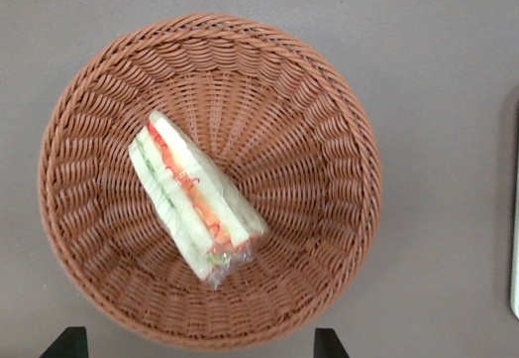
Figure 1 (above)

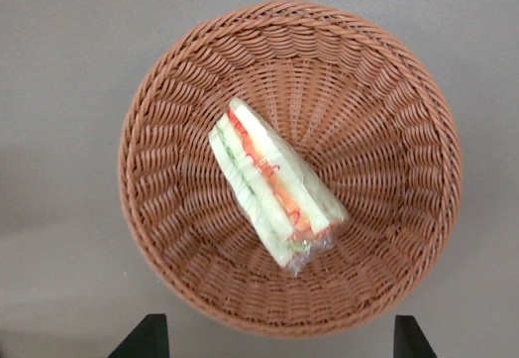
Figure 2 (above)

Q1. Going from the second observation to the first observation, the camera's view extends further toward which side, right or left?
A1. right

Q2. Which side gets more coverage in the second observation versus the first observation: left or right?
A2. left

